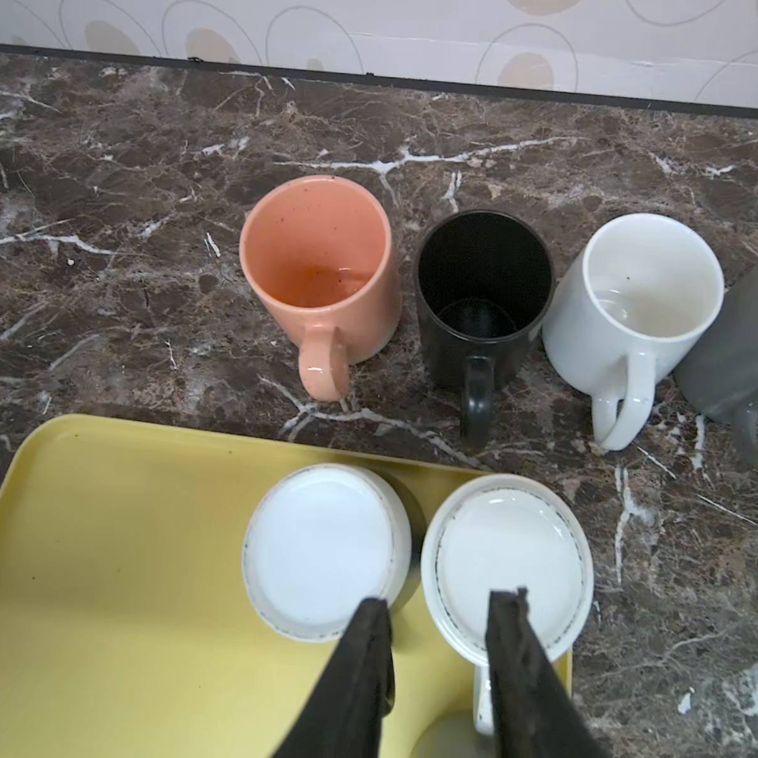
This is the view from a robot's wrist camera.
**Which half of the photo would you search to find the white mug at 662,293, right or left?
A: left
B: right**
B: right

**Suppose the white mug at 662,293 and the black mug at 482,270 switched positions. On which side of the black mug at 482,270 would the white mug at 662,293 then be, right or left?
A: left
B: right**
A: left

**Starting from the centre of the picture, which direction leads away from the yellow tray at 107,649, right or left?
A: right
B: left**
A: right

**In a per-half count of items, which half's total, left or right, does the yellow tray at 107,649 add to?
A: right
B: left**
B: left

**Could a small rightward step, from the camera's view, help line the gripper up with the peach mug at 318,261?
A: no
B: yes**
A: no

